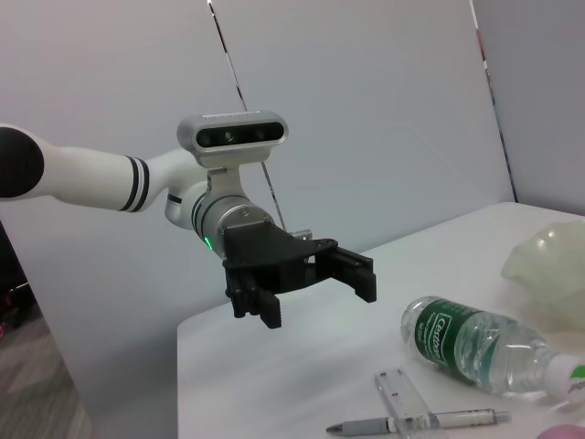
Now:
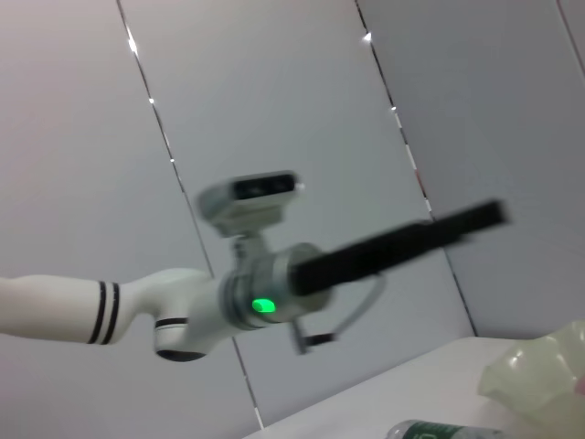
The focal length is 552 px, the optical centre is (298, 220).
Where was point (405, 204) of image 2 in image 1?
[458, 60]
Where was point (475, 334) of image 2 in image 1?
[515, 198]
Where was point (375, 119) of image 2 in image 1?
out of view
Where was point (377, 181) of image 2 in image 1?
[430, 34]
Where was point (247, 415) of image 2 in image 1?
hidden
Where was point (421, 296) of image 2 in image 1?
[463, 160]
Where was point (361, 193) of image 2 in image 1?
[411, 47]
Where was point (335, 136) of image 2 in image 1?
out of view
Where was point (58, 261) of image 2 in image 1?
[100, 113]
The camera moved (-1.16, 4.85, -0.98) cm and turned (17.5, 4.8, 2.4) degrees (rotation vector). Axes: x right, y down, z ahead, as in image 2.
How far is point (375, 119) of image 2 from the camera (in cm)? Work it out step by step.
In image 1: out of view, so can't triangulate
Depth ≈ 100.0 cm
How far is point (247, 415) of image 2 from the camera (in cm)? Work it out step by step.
In image 1: hidden, so can't triangulate
Depth ≈ 87.6 cm
